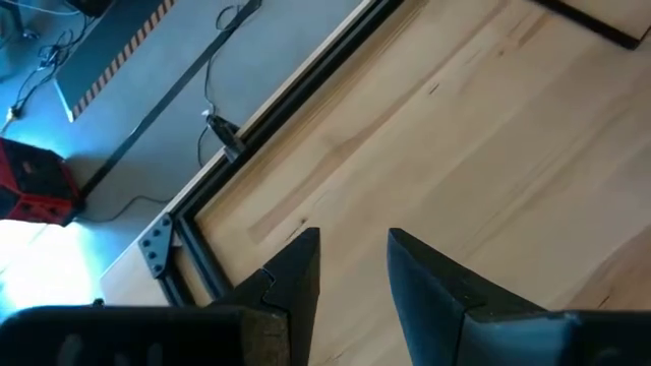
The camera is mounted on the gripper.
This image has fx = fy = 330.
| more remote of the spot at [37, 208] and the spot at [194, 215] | The spot at [37, 208]. |
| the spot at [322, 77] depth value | 39.9 cm. |
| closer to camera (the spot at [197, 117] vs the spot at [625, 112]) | The spot at [625, 112]. |
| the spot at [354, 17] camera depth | 38.6 cm. |
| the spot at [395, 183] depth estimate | 34.2 cm. |
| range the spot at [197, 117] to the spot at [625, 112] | 171.6 cm. |
